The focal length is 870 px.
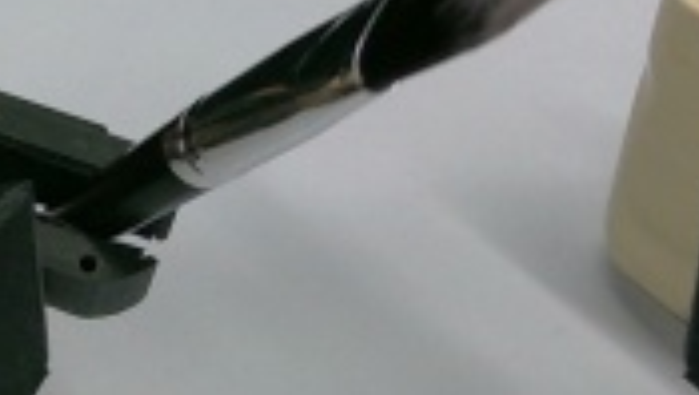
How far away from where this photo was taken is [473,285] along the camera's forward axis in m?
0.29

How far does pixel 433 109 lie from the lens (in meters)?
0.36

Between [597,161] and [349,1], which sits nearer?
[597,161]

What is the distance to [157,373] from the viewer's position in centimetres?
27.0

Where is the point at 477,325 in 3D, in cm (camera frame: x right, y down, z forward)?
(4.0, 4.1, 28.3)

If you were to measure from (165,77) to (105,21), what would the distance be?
59mm

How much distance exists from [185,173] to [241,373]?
15.0cm

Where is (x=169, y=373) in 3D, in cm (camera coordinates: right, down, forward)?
(-5.7, 5.5, 27.0)

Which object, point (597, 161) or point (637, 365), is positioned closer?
point (637, 365)

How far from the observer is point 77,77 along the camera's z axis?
0.38m

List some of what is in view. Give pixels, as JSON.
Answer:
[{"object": "makeup brush", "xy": [329, 73]}]

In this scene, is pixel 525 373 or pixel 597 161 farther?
pixel 597 161

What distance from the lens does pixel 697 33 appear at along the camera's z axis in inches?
8.72

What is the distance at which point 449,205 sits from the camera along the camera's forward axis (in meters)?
0.32

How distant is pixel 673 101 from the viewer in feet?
0.78

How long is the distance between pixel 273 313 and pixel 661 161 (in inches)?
5.04

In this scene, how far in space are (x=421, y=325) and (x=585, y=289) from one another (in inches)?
2.23

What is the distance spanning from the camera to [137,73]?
38.2 centimetres
